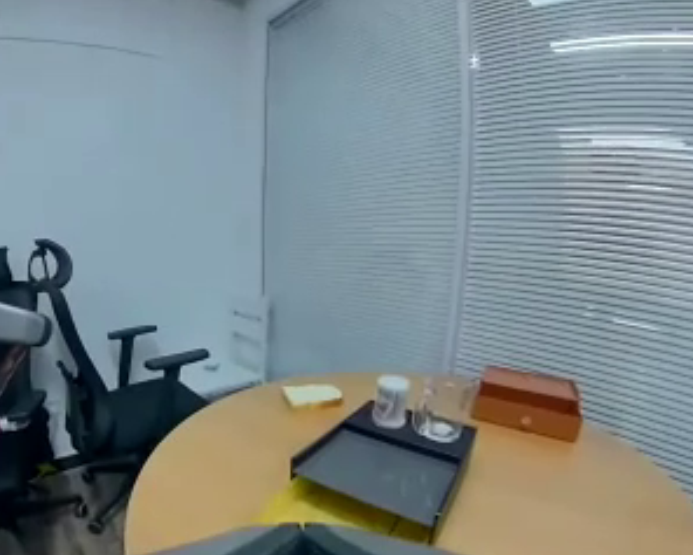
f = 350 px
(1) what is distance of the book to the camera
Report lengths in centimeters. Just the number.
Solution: not in frame
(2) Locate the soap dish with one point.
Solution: soap dish not found
(3) Answer this for the image: the point at (431,525) closer to the camera than the orange-brown wooden box?
Solution: yes
(4) What is the depth value of the point at (141,108)? Report lengths in centimeters. Just the number.
Solution: 159
